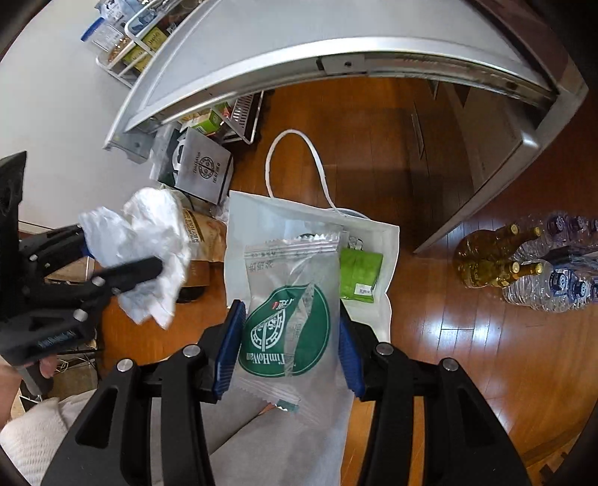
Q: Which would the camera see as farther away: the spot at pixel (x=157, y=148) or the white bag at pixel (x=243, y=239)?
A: spot at pixel (x=157, y=148)
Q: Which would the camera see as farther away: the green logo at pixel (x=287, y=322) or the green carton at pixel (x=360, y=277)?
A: green carton
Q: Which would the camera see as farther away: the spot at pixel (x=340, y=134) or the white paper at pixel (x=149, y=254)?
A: spot at pixel (x=340, y=134)
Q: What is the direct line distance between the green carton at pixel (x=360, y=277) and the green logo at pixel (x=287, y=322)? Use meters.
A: 0.419
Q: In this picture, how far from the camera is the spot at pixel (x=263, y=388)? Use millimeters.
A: 92
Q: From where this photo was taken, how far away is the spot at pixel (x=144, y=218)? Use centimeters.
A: 14.8
